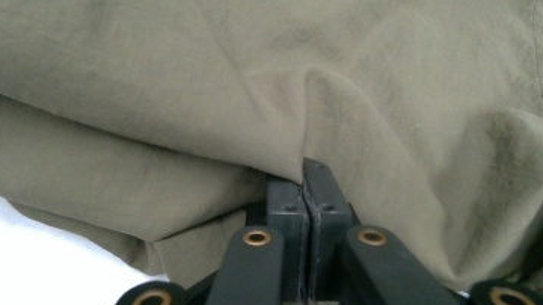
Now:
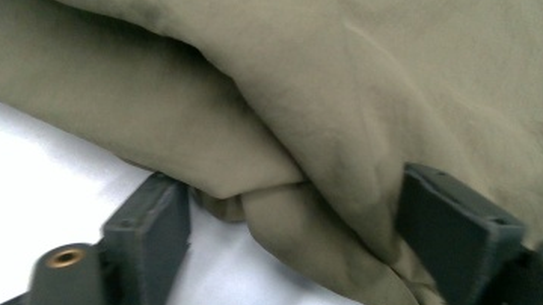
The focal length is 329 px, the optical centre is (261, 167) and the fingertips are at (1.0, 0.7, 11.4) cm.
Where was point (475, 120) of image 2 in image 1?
[423, 122]
